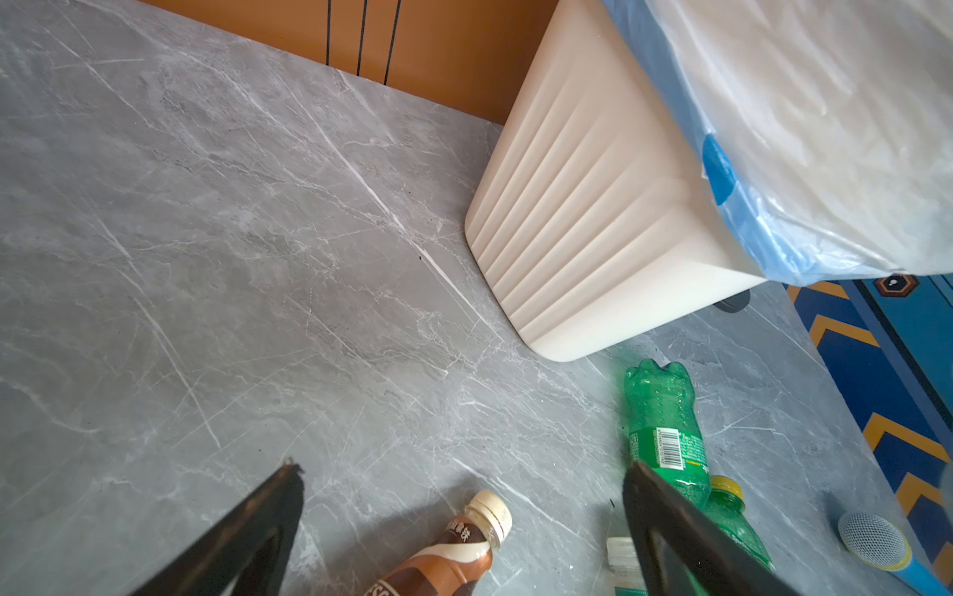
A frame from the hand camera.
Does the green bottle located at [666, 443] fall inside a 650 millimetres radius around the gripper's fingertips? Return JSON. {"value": true}
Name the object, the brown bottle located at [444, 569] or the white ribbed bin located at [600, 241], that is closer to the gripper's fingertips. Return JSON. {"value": "brown bottle"}
